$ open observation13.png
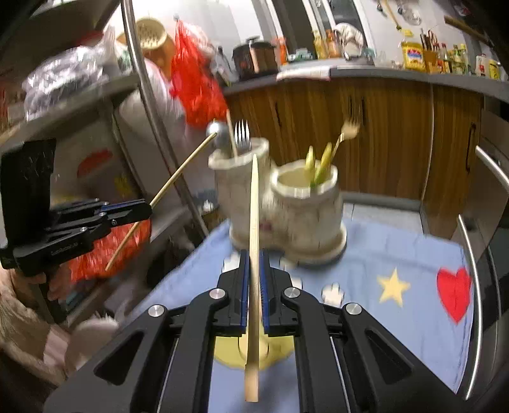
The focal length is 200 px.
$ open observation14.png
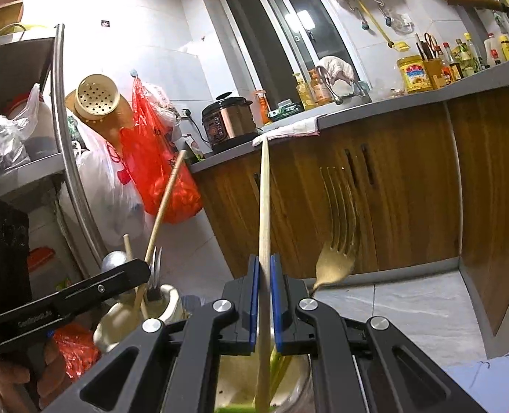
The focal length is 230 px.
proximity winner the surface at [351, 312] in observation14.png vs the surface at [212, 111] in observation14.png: the surface at [351, 312] in observation14.png
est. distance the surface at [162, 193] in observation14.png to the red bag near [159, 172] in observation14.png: 3 inches
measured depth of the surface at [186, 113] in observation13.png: 31 inches
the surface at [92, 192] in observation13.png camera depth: 19 inches
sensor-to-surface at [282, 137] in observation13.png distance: 42 inches
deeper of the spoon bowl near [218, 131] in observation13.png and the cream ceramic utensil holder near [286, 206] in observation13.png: the spoon bowl
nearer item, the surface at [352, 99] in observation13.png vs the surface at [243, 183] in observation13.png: the surface at [243, 183] in observation13.png
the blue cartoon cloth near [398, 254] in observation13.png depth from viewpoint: 8 inches
